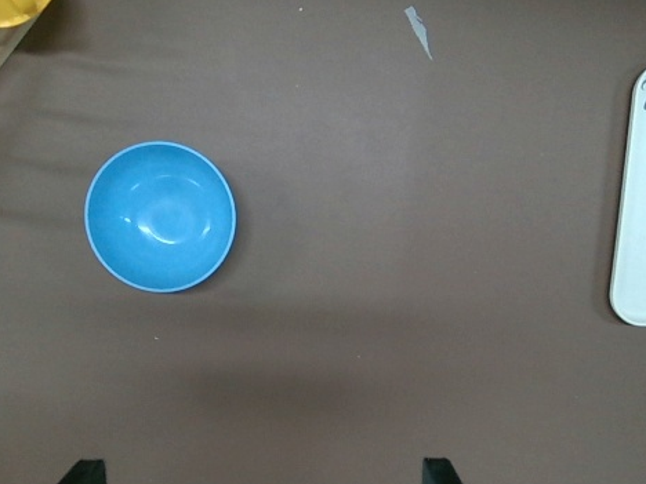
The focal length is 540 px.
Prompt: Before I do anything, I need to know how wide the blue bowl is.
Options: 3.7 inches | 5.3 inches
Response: 5.3 inches

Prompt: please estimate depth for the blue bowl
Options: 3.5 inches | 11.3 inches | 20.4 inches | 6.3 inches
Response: 20.4 inches

